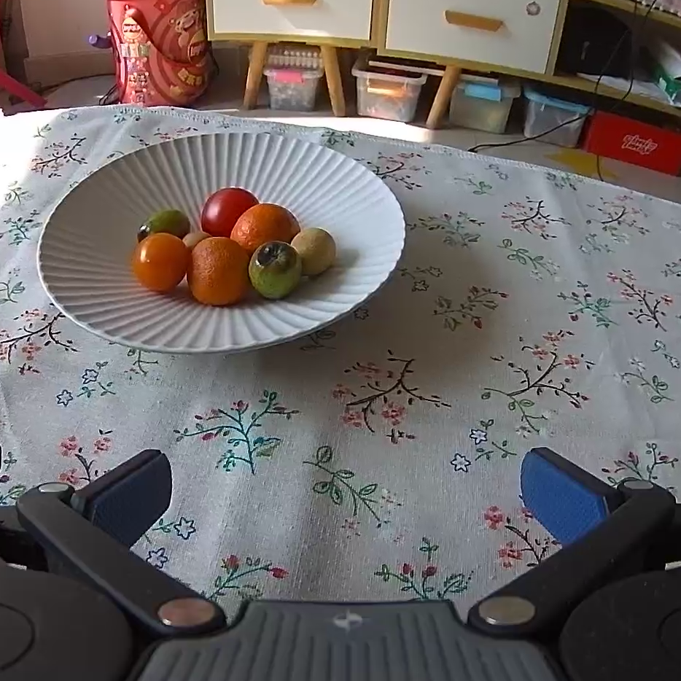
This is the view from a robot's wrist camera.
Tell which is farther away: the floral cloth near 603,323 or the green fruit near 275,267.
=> The floral cloth is farther.
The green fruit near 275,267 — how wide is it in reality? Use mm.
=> Around 26 millimeters across.
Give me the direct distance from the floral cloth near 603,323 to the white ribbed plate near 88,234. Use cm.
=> approx 32.2 centimeters
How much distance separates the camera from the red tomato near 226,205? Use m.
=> About 0.317 meters from the camera.
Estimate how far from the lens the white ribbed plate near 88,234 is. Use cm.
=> Looks like 29.6 centimeters.
